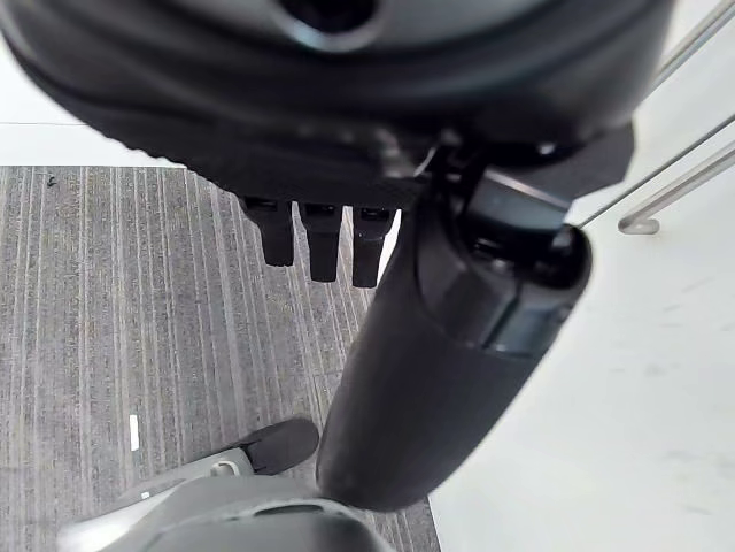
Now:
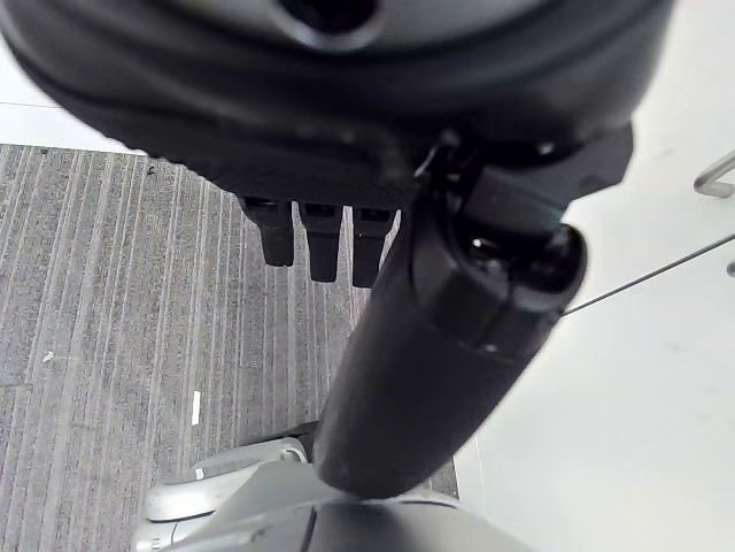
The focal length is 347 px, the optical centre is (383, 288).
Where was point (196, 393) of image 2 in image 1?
[133, 417]
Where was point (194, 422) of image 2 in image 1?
[134, 447]
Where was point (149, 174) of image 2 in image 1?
[50, 185]
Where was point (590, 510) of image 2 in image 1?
[530, 470]
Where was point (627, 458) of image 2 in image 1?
[554, 417]
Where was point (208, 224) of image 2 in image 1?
[124, 234]
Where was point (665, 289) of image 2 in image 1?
hidden
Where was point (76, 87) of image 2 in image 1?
on the gripper
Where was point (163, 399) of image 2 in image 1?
[96, 428]
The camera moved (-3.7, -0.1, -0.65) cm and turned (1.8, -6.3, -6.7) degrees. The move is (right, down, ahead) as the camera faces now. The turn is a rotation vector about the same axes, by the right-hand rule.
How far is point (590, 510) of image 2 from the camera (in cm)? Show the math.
Same point in image 1: (530, 470)
Lens distortion: small
Without the rotation = (530, 470) rotated by (-1.8, 6.3, 6.7) degrees = (555, 514)
Parallax in x = 555 - 590 = -35 px
Pixels from centre = 555 - 383 = 172 px
Depth = (focal length · move right - pixels from centre · move ahead) / parallax = (347 · (-3.7) - 172 · (-0.65)) / (-35) = (-1283.9 - (-111.8)) / (-35) = -1172.1 / (-35) = 33.5 cm
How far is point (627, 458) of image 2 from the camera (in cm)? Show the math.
Same point in image 1: (554, 417)
Lens distortion: small
Without the rotation = (554, 417) rotated by (-1.8, 6.3, 6.7) degrees = (588, 461)
Parallax in x = 588 - 627 = -39 px
Pixels from centre = 588 - 383 = 205 px
Depth = (focal length · move right - pixels from centre · move ahead) / parallax = (347 · (-3.7) - 205 · (-0.65)) / (-39) = (-1283.9 - (-133.25)) / (-39) = -1150.65 / (-39) = 29.5 cm
